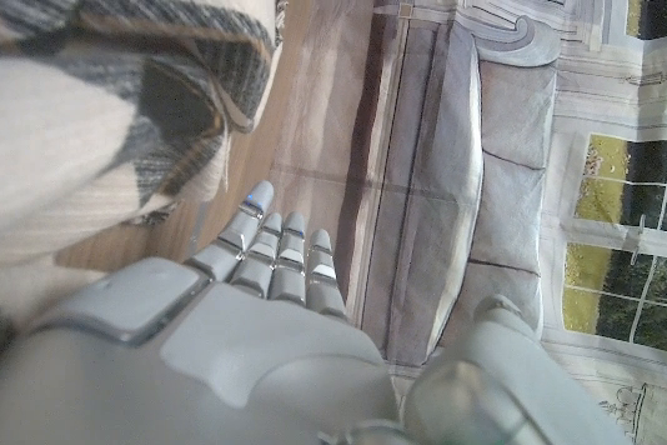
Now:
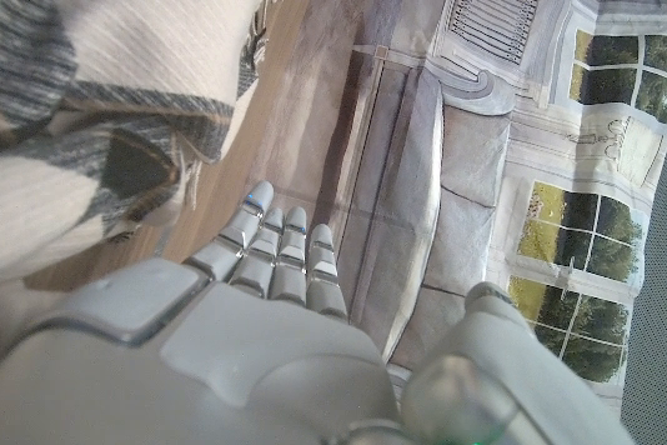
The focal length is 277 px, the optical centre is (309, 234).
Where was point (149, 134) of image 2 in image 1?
[185, 70]
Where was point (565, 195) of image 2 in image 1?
[628, 146]
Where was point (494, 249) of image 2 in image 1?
[546, 215]
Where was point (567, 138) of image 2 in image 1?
[626, 81]
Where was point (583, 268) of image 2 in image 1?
[657, 226]
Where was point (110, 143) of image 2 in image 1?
[143, 67]
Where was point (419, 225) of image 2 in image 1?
[461, 195]
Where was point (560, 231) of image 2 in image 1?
[625, 188]
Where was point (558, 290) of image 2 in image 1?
[627, 254]
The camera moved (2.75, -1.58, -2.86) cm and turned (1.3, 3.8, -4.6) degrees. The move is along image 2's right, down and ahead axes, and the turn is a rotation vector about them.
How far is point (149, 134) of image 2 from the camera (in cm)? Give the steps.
In image 1: (185, 70)
Lens distortion: small, but non-square pixels can throw off triangulation
Estimated depth ≈ 13.7 cm
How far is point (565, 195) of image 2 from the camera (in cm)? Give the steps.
In image 1: (628, 146)
Lens distortion: small
Corrected for the turn = (628, 146) rotated by (-1.3, -3.8, 4.6) degrees = (592, 182)
Parallax in x = 592 − 565 = 27 px
Pixels from centre = 592 − 309 = 283 px
Depth = (focal length × move right − pixels from centre × move ahead) ÷ parallax = (277 × 2.75 − 283 × (-2.86)) ÷ 27 = (761.75 − (-809.38)) ÷ 27 = 1571.13 ÷ 27 = 58.2 cm
